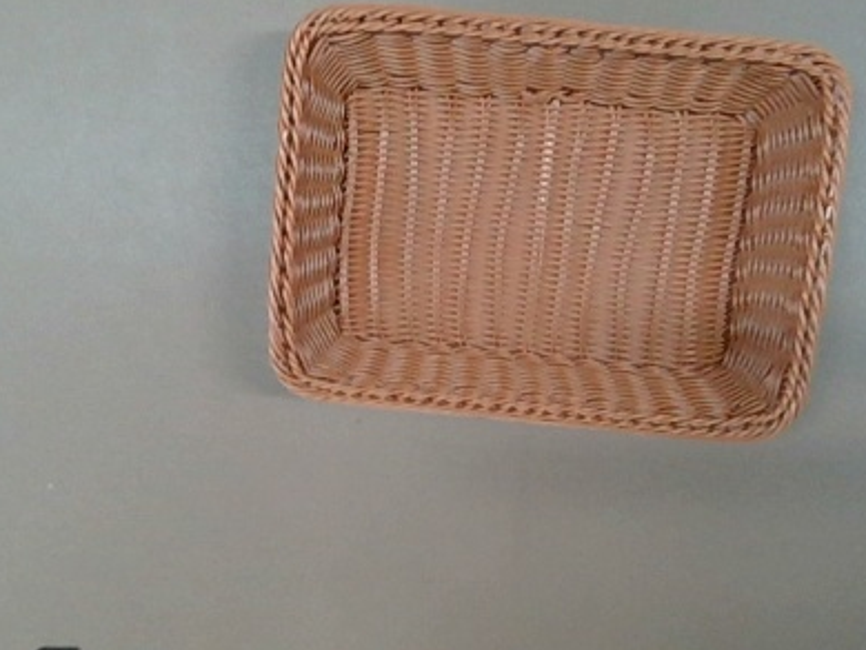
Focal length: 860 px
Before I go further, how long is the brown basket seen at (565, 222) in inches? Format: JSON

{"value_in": 13.6}

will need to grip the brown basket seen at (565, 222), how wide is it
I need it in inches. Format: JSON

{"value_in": 9.6}

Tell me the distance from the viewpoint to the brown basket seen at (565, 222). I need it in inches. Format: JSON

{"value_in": 23.3}

